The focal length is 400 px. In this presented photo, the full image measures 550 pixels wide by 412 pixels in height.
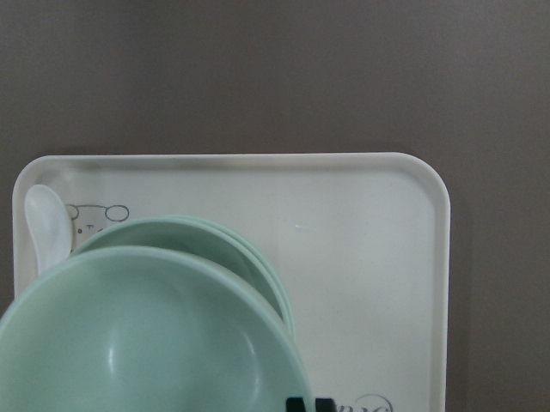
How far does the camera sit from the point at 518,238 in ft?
0.791

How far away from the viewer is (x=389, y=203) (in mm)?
253

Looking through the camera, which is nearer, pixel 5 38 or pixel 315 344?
pixel 315 344

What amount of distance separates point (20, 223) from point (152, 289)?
0.554 feet

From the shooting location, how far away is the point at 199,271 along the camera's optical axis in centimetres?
19.6

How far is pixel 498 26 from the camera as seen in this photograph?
0.239 metres

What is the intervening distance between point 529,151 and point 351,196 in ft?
0.355

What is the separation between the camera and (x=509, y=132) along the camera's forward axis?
0.787 feet

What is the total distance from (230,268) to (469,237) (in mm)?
154

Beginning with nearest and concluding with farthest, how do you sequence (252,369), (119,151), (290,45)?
1. (252,369)
2. (290,45)
3. (119,151)

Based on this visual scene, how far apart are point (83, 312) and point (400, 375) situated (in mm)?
193

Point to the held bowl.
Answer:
[146,343]

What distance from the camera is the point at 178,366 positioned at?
199 mm

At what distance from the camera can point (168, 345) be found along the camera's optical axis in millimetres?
198

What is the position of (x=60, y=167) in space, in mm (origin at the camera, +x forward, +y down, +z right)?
(294, -27, -159)

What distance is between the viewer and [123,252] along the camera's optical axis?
0.610ft

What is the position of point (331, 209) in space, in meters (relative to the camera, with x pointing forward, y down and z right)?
(0.260, 0.003, 0.036)

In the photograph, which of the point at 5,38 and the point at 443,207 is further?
the point at 5,38
